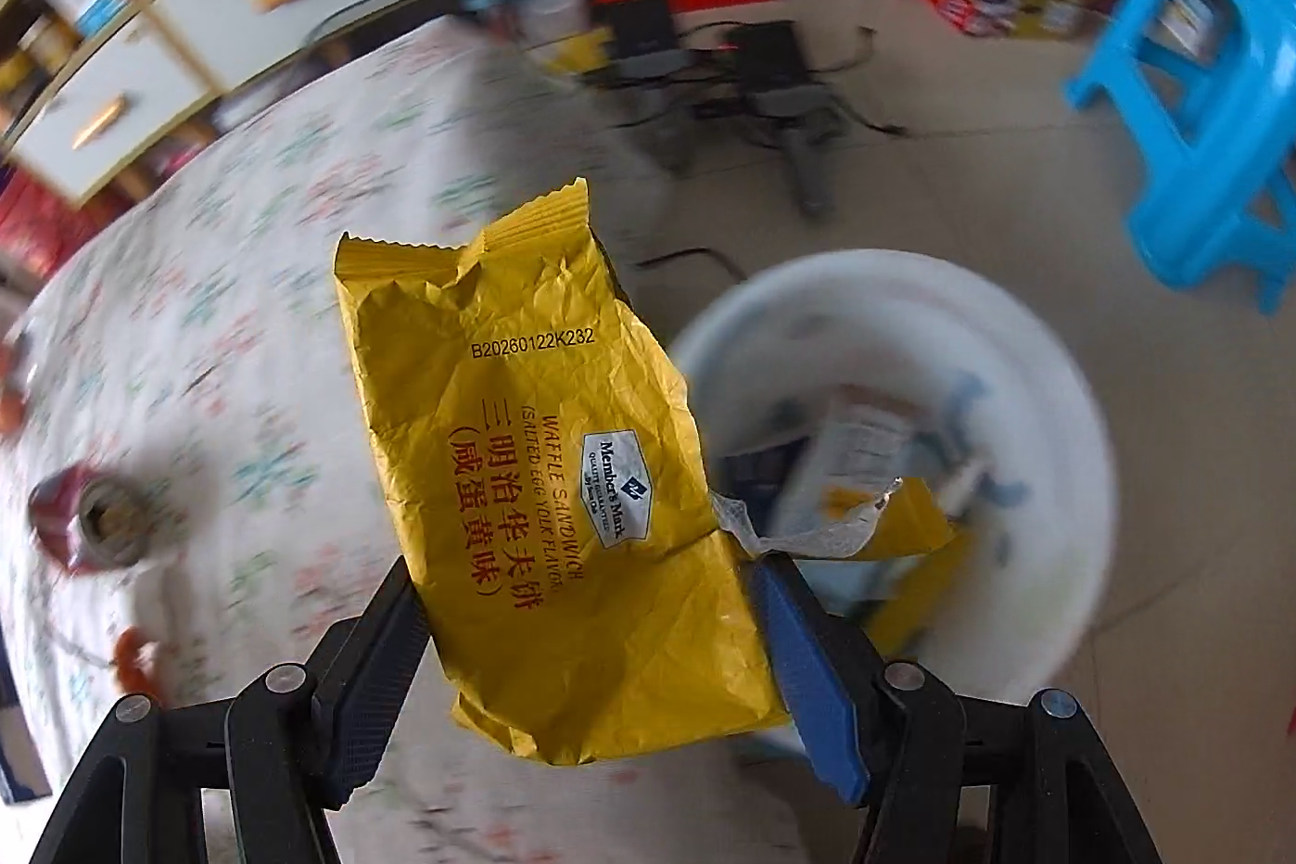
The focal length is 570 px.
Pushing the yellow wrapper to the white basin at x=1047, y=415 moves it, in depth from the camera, farther
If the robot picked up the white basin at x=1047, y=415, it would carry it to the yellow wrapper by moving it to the left in the frame.
